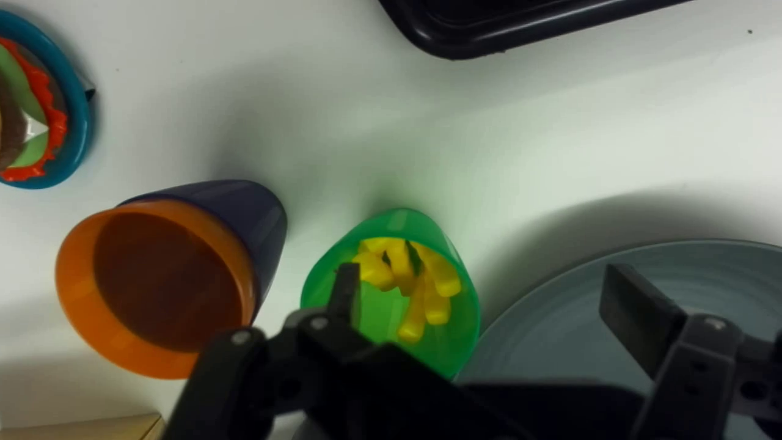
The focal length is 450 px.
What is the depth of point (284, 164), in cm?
25.6
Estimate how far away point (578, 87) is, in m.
0.227
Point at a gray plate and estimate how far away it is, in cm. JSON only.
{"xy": [550, 340], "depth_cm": 26.9}
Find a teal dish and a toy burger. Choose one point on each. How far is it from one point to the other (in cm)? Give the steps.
Teal dish: at (61, 173), depth ≈ 25.7 cm
Toy burger: at (44, 109), depth ≈ 23.6 cm
Difference in the image plane ≈ 3.2 cm
Depth difference = 25.7 - 23.6 = 2.1 cm
Straight-line distance = sqrt(difference in the image plane^2 + depth difference^2) = sqrt(3.2^2 + 2.1^2) = 3.8 cm
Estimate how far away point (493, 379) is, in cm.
27.5
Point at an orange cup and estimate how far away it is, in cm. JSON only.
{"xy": [156, 282], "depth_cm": 22.4}
